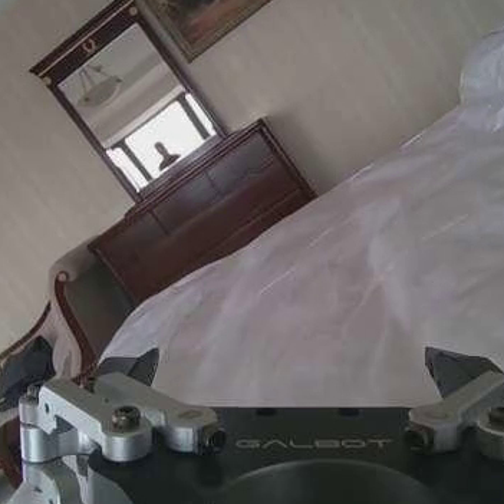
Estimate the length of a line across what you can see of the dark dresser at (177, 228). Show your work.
Real size ≈ 111.8 cm
Edge pixels: (114, 272), (286, 155)
Apparent size = sqrt((286 - 114)^2 + (272 - 155)^2) = 208 px
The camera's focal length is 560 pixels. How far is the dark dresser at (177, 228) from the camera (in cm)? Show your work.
Distance from the camera = focal length * real size / apparent size = 560 * 111.8 / 208 = 301.0 cm
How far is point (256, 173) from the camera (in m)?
2.915
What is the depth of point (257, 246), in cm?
128.7
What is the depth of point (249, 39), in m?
3.238
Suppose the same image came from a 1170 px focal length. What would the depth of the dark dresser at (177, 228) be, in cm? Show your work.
Distance from the camera = focal length * real size / apparent size = 1170 * 111.8 / 208 = 628.9 cm
